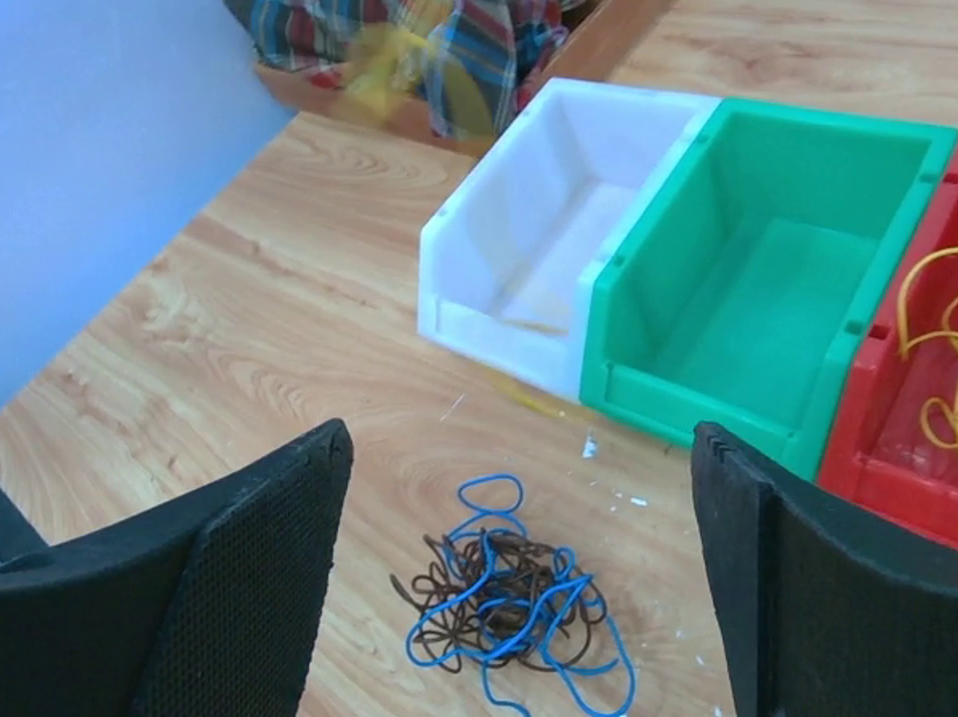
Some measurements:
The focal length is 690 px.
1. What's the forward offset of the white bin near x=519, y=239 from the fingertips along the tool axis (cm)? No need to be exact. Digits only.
27
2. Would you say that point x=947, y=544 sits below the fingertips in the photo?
yes
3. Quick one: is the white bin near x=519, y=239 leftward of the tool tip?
yes
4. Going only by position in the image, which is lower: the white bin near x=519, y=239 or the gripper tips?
the gripper tips
